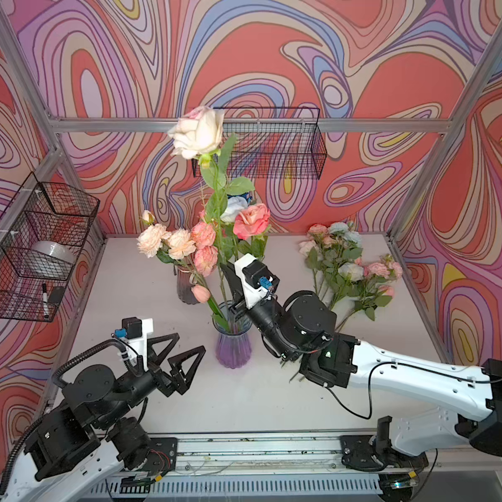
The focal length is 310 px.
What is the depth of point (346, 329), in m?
0.97
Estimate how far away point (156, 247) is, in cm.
63.3
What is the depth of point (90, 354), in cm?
41.4
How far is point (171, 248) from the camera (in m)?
0.67
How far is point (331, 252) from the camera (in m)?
1.13
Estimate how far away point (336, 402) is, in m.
0.47
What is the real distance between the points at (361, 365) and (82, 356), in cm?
40.1
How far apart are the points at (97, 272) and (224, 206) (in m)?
0.78
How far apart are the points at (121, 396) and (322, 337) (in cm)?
33.1
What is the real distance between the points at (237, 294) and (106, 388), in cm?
24.5
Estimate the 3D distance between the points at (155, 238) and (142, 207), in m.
0.60
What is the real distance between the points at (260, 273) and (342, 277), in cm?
70.5
